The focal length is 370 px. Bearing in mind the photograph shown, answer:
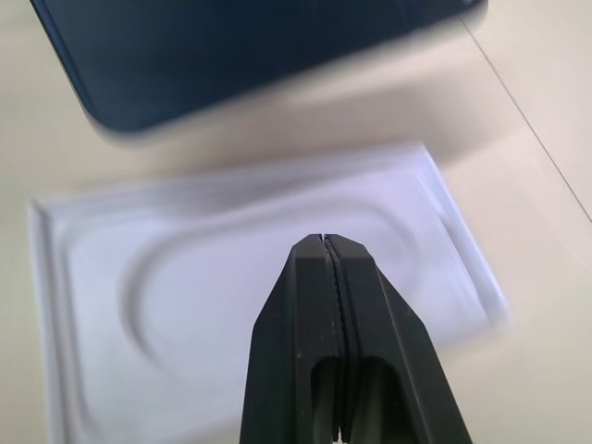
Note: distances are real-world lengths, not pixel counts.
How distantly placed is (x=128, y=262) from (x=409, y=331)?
120 millimetres

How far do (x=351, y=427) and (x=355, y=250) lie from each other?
3.6cm

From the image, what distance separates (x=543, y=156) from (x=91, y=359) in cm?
27.7

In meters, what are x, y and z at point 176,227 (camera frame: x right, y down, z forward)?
(-0.049, 0.002, 0.157)

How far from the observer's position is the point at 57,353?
5.23 inches

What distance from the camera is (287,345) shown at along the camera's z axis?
0.061 metres

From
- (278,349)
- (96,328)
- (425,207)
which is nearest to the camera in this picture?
(278,349)

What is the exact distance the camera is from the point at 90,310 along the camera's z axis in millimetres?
139

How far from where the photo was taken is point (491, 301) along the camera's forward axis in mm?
177

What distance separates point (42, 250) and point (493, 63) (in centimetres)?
30.3

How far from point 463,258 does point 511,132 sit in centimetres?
11.1

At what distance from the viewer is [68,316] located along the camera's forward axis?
0.453 ft

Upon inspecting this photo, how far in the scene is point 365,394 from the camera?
61mm

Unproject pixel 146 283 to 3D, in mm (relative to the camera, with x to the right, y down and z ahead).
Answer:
(-58, 25, 146)

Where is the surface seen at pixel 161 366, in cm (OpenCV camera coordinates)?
(-4.9, 5.5, 13.8)

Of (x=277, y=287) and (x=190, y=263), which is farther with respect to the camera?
(x=190, y=263)

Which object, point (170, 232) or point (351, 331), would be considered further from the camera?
point (170, 232)

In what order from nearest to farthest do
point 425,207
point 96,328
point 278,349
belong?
1. point 278,349
2. point 96,328
3. point 425,207

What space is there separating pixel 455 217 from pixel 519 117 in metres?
0.110

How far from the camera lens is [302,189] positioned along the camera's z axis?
180 mm

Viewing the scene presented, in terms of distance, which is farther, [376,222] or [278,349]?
[376,222]

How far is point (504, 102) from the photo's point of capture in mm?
250

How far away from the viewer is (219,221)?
16.2 centimetres
